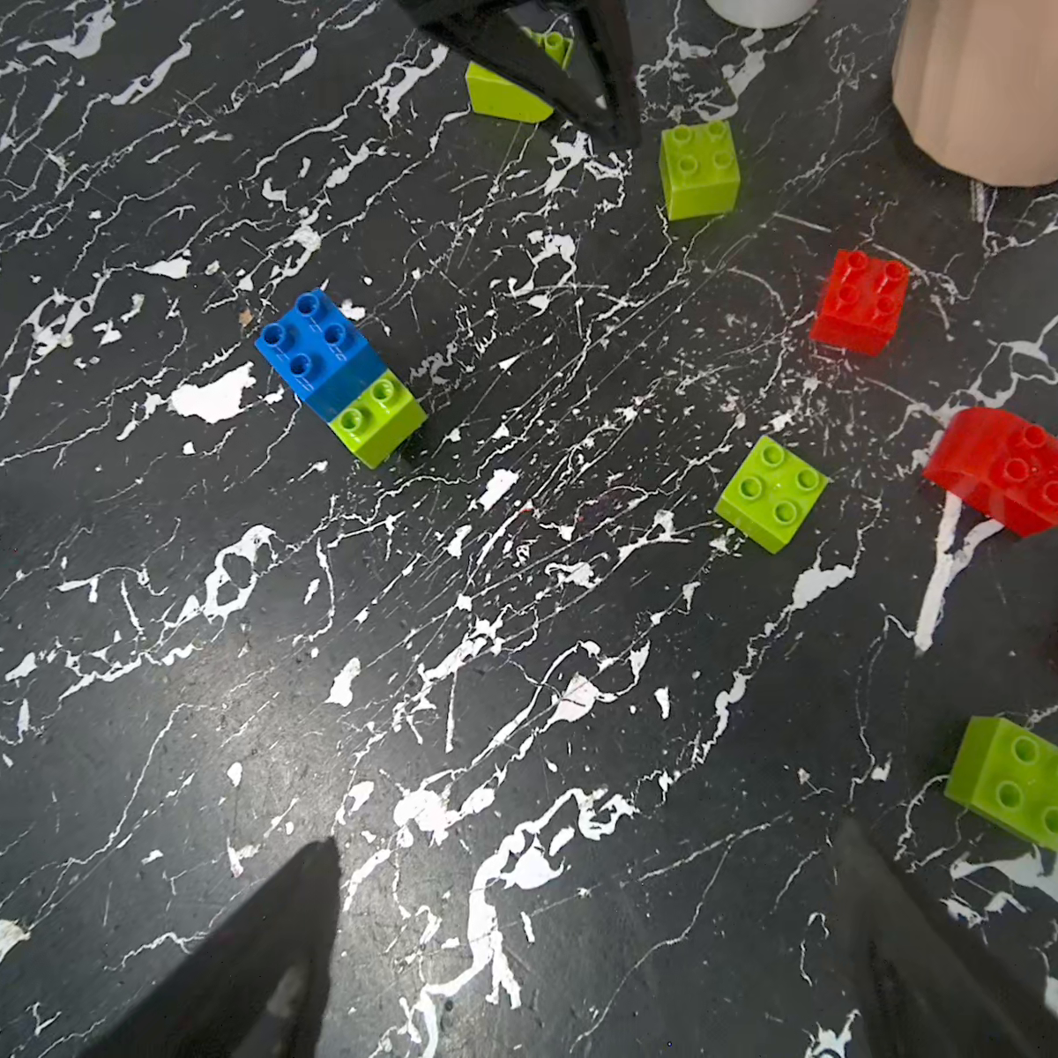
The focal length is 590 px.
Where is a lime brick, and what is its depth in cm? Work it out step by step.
Location: (1017, 778)
Endpoints: (995, 822), (1041, 738)
Size in pixels = √((1041 − 995)² + (822 − 738)²) = 96 px
Physical size ≈ 3.2 cm
Depth = focal length × physical size ÷ size in pixels = 590 × 3.2 ÷ 96 = 19.7 cm
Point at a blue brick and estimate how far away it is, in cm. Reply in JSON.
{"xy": [319, 353], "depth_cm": 21.8}
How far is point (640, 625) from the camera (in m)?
0.247
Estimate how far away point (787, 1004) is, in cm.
21.5
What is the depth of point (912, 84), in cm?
27.3
